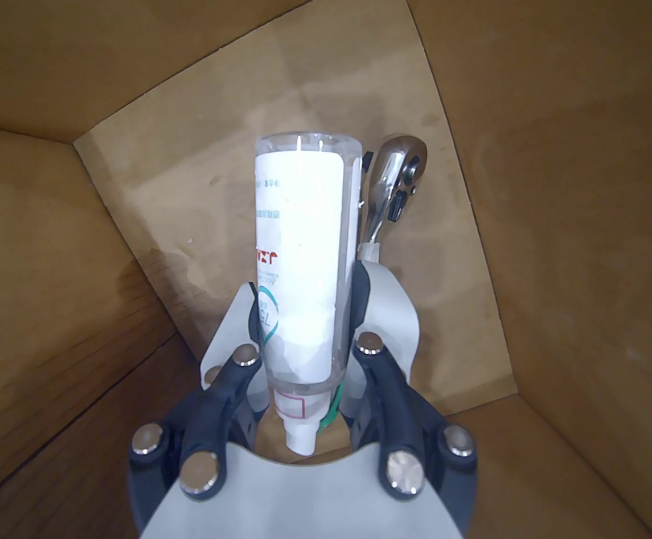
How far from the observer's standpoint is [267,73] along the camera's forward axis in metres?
0.150

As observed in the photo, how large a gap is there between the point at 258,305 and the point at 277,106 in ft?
0.393

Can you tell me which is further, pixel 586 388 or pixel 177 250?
pixel 177 250

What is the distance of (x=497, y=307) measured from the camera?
187mm

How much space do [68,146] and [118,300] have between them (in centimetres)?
10.2

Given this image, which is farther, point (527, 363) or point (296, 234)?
point (527, 363)

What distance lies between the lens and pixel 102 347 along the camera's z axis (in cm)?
13.5

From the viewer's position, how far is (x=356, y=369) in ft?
0.286

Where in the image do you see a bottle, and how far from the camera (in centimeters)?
(298, 239), 9.1 centimeters

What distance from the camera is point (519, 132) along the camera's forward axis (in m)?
0.109

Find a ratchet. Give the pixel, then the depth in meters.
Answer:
(393, 188), 0.135 meters

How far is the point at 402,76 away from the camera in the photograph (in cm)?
15.0

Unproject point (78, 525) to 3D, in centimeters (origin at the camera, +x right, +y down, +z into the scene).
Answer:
(-9.7, 10.0, 9.4)

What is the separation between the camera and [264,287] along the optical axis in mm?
102

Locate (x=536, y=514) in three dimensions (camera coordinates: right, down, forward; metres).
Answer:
(0.115, 0.134, 0.141)

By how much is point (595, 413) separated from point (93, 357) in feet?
0.819

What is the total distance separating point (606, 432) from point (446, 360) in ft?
0.297

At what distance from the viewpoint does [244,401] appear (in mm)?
80

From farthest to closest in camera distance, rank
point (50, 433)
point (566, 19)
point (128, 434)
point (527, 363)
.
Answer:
point (527, 363) > point (128, 434) > point (50, 433) > point (566, 19)
